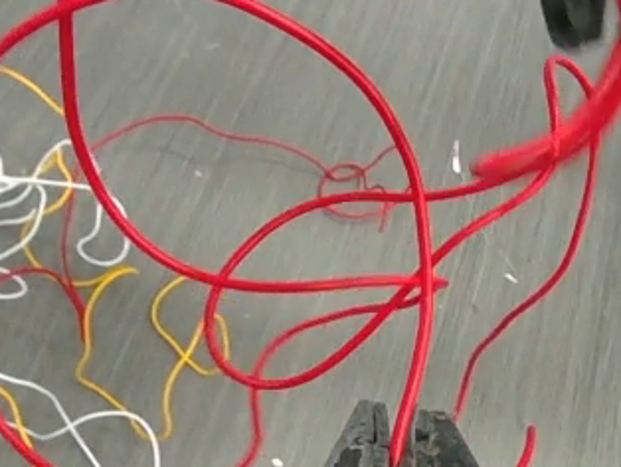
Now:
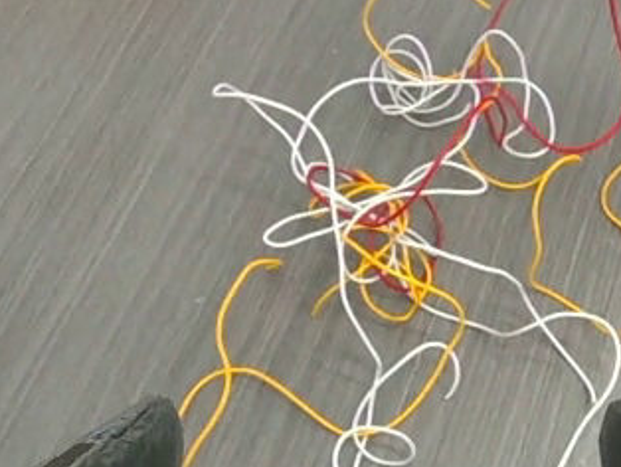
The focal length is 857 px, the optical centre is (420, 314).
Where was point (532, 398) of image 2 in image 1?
out of view
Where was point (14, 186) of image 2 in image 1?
out of view
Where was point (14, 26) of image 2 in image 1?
out of view
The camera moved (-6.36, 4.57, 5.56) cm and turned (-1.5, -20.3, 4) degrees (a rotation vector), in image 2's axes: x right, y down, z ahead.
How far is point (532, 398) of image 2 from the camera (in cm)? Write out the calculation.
Same point in image 1: out of view, so can't triangulate
Estimated depth ≈ 36.9 cm
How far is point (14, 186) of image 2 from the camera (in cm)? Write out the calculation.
Same point in image 1: out of view, so can't triangulate
Estimated depth ≈ 42.1 cm
